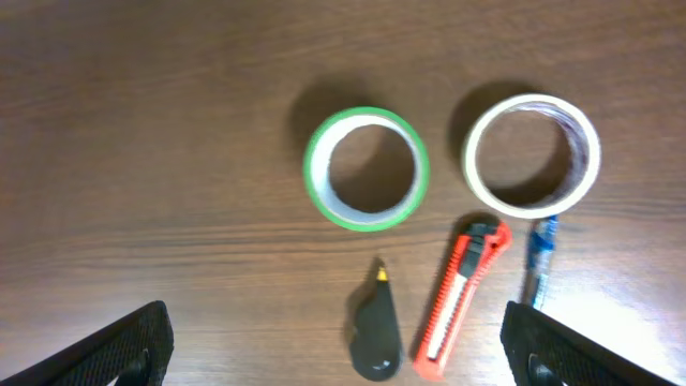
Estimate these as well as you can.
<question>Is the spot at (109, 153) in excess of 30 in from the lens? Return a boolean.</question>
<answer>False</answer>
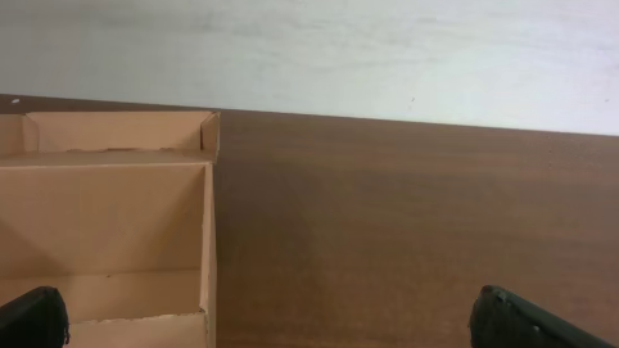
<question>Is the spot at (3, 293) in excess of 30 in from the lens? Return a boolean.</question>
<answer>False</answer>
